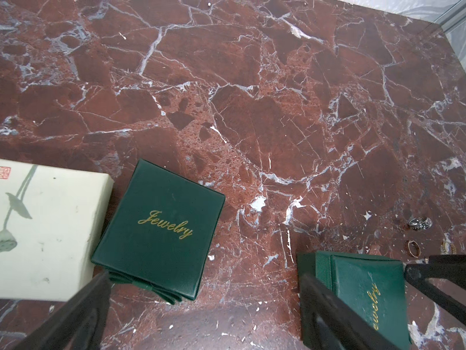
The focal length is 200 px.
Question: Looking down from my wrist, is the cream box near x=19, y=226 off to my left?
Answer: yes

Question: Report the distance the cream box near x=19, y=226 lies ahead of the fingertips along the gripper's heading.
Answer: 45 millimetres

